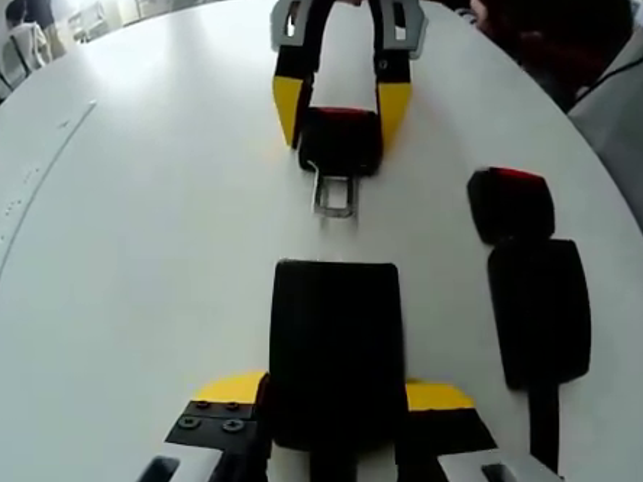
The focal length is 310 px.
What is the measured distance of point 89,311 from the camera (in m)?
0.144

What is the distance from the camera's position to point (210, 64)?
300 mm

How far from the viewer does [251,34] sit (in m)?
0.353

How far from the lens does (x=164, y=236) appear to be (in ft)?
0.565

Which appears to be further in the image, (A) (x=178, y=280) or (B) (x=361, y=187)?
(B) (x=361, y=187)

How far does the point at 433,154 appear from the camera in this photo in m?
0.208

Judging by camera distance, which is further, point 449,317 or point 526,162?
point 526,162

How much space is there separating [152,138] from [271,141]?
11.1cm

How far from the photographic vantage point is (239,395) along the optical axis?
0.281 ft

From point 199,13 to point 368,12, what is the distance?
342mm

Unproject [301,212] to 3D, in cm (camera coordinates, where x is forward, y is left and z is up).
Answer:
(18.0, 1.2, 1.7)

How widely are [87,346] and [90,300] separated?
3.0 cm

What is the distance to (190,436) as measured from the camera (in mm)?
63

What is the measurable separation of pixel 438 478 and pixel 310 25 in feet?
0.747

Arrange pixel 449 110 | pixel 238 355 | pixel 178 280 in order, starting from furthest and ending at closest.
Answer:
pixel 449 110
pixel 178 280
pixel 238 355

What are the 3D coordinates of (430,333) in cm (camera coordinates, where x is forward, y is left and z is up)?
(14.0, -5.4, -4.6)

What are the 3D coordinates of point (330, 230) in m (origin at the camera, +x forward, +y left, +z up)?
(0.173, -0.005, 0.006)

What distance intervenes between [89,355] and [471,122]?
1.090 feet

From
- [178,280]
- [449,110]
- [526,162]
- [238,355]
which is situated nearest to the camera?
[238,355]

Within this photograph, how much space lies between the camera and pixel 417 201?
18.4cm

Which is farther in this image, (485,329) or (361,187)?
(361,187)

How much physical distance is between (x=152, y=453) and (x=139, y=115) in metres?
0.288

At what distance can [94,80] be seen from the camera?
32.6 centimetres
